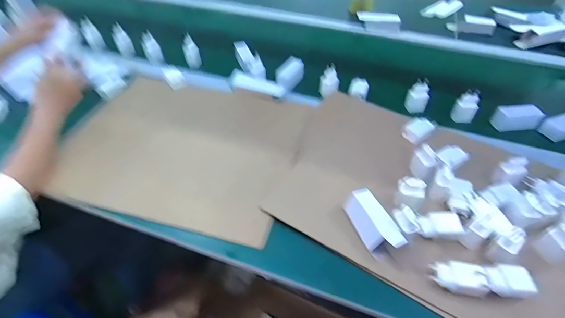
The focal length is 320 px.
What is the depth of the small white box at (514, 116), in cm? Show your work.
Edges: (489, 120), (545, 115)
Actual span ≈ 13.0 cm
Apparent span = √((545 − 489)² + (120 − 115)²) = 56 px
Depth = focal length × actual span / apparent span = 320 × 13.0 / 56 = 74.3 cm
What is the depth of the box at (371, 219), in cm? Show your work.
Edges: (356, 189), (396, 248)
Actual span ≈ 11.7 cm
Apparent span = √((396 − 356)² + (248 − 189)²) = 71 px
Depth = focal length × actual span / apparent span = 320 × 11.7 / 71 = 52.7 cm
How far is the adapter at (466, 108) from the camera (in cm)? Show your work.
Edges: (476, 89), (457, 123)
Actual span ≈ 9.0 cm
Apparent span = √((476 − 457)² + (123 − 89)²) = 39 px
Depth = focal length × actual span / apparent span = 320 × 9.0 / 39 = 73.8 cm
